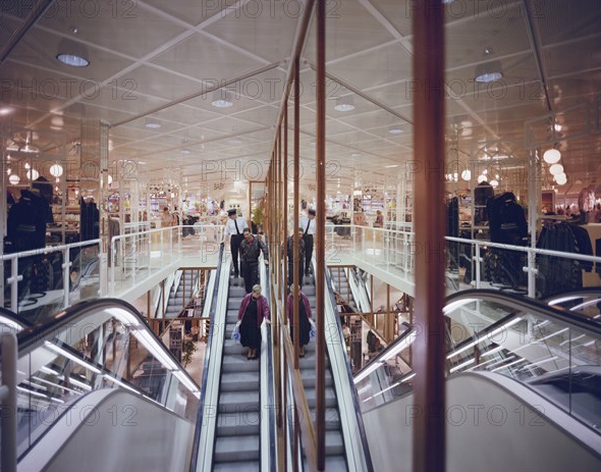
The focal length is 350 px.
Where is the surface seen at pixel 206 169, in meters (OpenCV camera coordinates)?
(-2.85, -2.00, 10.71)

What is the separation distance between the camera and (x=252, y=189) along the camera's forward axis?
44.8 feet

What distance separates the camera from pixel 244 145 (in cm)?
707

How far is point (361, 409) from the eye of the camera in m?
4.16

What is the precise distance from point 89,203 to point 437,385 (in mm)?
5968

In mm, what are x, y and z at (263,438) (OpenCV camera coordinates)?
(-428, 2329, 4074)

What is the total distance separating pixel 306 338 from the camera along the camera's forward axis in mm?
4547

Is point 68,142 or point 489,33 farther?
point 68,142

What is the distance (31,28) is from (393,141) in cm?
512

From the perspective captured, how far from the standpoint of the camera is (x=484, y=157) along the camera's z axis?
219 cm

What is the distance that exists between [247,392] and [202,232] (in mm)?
5267

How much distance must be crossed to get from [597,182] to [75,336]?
2.61 metres

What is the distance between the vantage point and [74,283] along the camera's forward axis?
3871 mm

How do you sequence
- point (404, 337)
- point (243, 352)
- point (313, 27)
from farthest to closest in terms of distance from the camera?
point (243, 352), point (313, 27), point (404, 337)

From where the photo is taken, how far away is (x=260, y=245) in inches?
222

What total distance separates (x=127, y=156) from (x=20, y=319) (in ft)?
21.7

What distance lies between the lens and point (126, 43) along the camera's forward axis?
9.36 feet

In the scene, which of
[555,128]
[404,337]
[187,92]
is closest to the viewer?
[555,128]

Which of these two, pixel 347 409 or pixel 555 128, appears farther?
pixel 347 409

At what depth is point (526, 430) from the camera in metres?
1.35

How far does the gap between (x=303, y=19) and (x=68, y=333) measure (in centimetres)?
232

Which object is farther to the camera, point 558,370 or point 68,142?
point 68,142

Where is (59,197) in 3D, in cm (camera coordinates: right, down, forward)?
(-342, -55, 503)
